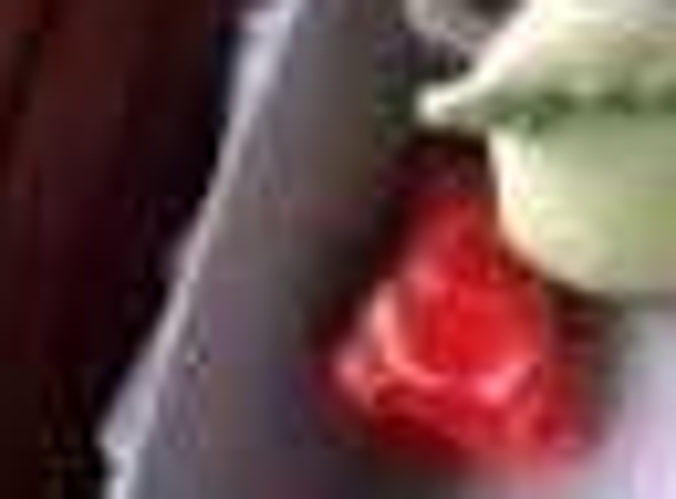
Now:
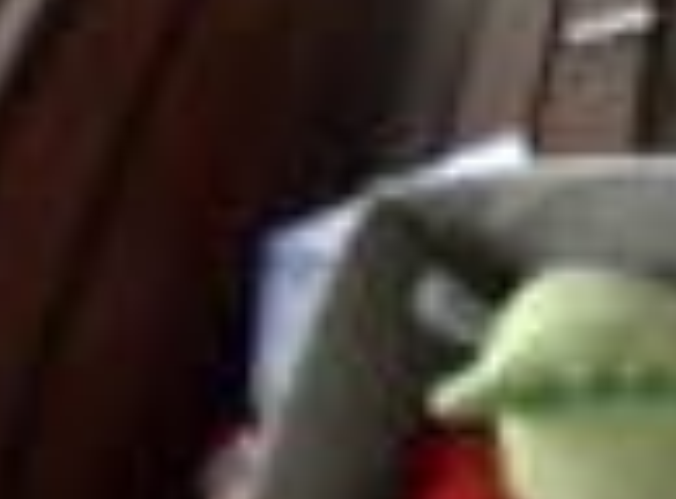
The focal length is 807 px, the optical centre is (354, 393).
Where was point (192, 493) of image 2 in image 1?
[156, 285]
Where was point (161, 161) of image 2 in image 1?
out of view
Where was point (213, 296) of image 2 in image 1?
[184, 78]
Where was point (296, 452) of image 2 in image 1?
[264, 179]
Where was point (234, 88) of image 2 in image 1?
out of view
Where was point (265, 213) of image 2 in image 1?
out of view
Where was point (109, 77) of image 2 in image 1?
out of view
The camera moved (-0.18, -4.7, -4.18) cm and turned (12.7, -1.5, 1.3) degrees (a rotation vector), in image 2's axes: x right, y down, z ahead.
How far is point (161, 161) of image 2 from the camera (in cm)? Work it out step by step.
Same point in image 1: out of view, so can't triangulate
Depth: about 118.4 cm
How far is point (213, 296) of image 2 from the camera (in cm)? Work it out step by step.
Same point in image 1: (184, 78)
Lens distortion: too large to triangulate
Depth: about 122.7 cm
